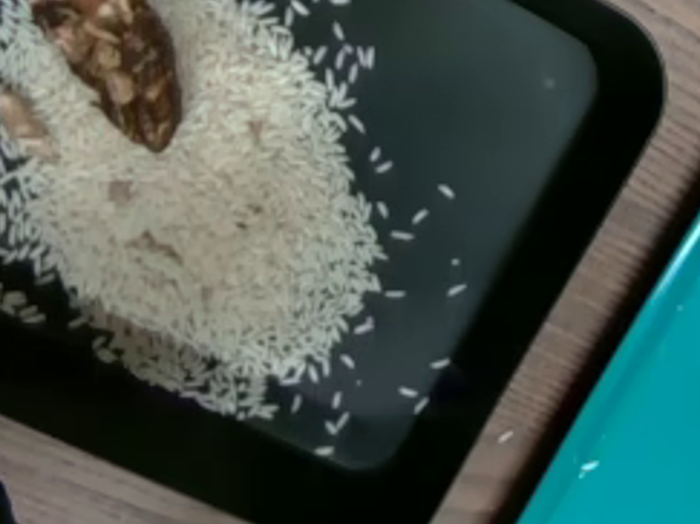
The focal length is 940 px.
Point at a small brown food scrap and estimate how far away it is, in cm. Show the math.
Location: (93, 10)
Endpoints: (69, 66), (151, 7)
Apparent size = sqrt((151 - 69)^2 + (66 - 7)^2) = 101 px
Physical size: about 2.8 cm
Depth = focal length * physical size / apparent size = 940 * 2.8 / 101 = 26.1 cm
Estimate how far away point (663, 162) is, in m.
0.312
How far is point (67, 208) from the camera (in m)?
0.291
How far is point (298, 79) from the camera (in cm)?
29.0
